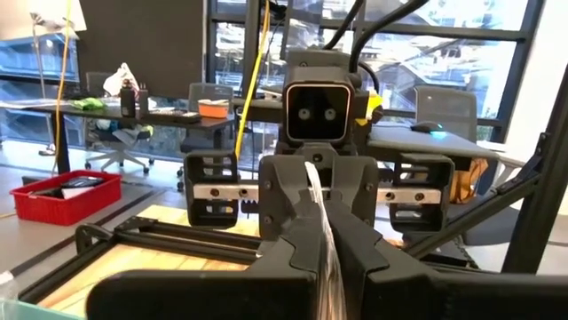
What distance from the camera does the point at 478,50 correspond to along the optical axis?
110.65 inches

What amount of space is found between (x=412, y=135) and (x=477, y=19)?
2.63m

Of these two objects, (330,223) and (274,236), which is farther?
(274,236)

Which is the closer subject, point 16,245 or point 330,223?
point 330,223

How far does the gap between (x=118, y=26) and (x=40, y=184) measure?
173.4 cm

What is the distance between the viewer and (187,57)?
284.3cm

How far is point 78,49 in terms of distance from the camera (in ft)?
9.56

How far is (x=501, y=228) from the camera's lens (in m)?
1.21

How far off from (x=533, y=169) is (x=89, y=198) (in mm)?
2372

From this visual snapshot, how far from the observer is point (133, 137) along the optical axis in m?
2.69

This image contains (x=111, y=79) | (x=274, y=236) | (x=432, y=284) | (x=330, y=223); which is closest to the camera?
(x=432, y=284)

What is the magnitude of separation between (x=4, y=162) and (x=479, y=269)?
3913mm

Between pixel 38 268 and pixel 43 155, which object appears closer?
pixel 38 268

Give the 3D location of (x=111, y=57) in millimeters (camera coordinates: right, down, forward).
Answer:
(-1786, -1074, 2902)

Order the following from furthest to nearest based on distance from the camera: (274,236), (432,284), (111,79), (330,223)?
1. (111,79)
2. (274,236)
3. (330,223)
4. (432,284)

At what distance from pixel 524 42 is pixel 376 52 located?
1331 millimetres

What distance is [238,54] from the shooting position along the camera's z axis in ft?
9.78

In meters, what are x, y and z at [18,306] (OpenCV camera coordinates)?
(-0.233, 0.124, 0.248)

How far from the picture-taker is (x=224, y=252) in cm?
54.1

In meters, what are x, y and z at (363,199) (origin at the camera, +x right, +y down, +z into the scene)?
(0.050, 0.024, 0.187)

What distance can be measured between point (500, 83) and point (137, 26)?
3.66m

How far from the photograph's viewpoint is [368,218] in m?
0.19

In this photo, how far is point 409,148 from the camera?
0.82 metres
